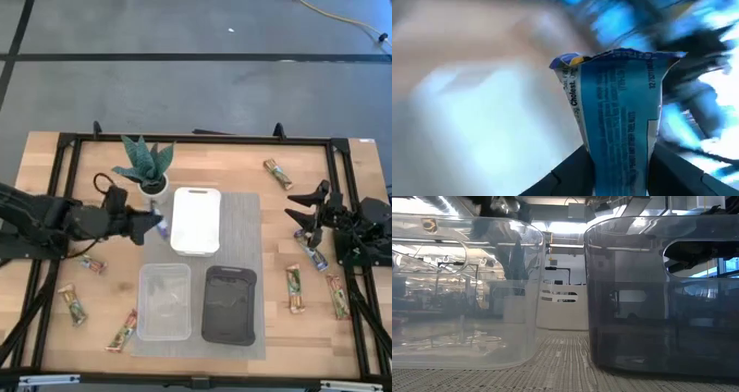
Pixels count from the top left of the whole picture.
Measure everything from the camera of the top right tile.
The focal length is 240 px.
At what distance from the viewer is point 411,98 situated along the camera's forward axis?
31.7cm

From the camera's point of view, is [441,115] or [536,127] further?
[536,127]

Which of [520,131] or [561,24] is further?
[561,24]

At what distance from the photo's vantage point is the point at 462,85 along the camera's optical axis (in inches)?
12.01

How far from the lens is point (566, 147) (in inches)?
17.14

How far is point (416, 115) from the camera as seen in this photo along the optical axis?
0.307 m

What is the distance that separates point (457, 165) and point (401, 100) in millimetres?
104

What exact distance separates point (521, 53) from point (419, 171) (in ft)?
0.989

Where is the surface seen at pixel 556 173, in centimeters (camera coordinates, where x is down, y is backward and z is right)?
(2.3, -7.3, -0.3)

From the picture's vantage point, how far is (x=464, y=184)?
29.1 centimetres

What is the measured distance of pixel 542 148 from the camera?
0.394 meters

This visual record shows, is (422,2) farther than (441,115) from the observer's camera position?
Yes

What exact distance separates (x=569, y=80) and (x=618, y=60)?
0.055ft

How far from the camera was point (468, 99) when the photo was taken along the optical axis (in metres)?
0.360

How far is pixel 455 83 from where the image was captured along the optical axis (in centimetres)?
29.1

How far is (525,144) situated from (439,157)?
0.122 m

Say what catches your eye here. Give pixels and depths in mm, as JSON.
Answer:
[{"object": "blue-wrapped granola bar", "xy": [617, 123], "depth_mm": 77}]

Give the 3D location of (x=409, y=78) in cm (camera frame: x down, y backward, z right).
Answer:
(-2.5, -33.2, -20.3)
